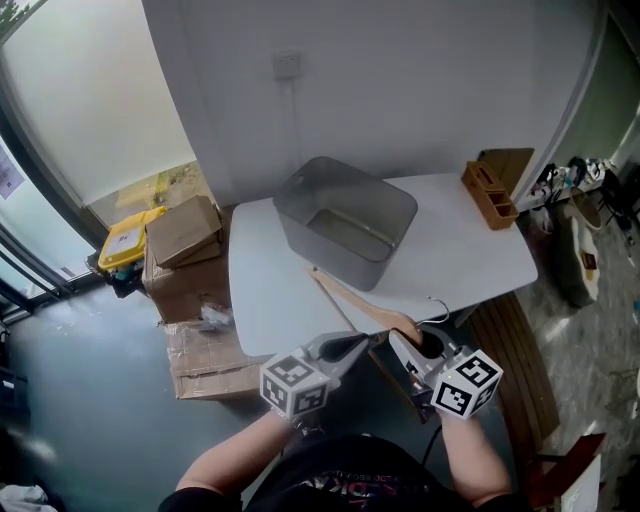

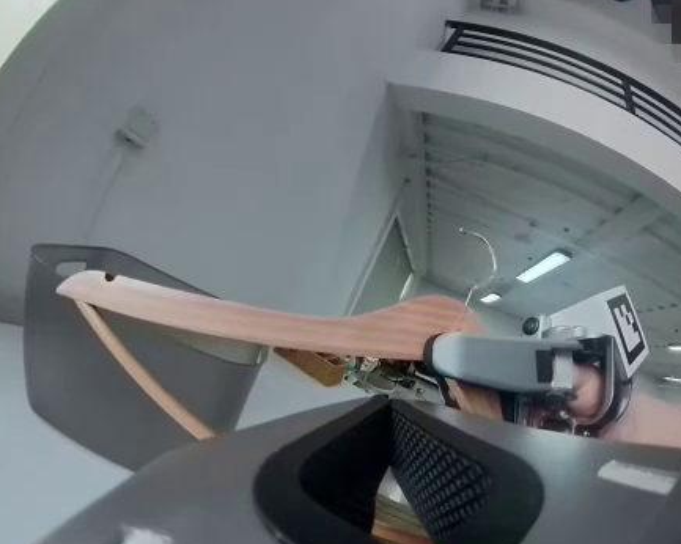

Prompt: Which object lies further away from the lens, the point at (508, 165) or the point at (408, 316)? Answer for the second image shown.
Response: point at (508, 165)

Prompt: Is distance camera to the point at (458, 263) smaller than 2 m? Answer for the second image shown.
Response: No.

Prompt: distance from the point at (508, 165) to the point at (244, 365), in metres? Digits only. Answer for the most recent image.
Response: 2.35

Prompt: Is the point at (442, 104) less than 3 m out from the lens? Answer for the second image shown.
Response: Yes.

